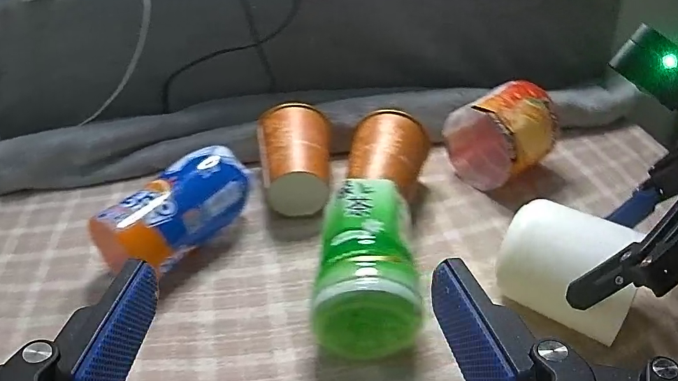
To keep a tool well away from the blue-orange bottle located at (200, 193), on which side of the green cup should it wait, left or right in the image?
right
To put the blue-orange bottle located at (200, 193) dead centre, is aiming the camera a bit more to the left the correct fix?
yes
If you crop this photo from the top edge downward, is the blue-orange bottle located at (200, 193) the last of the two to be cut away, compared with the green cup?
no
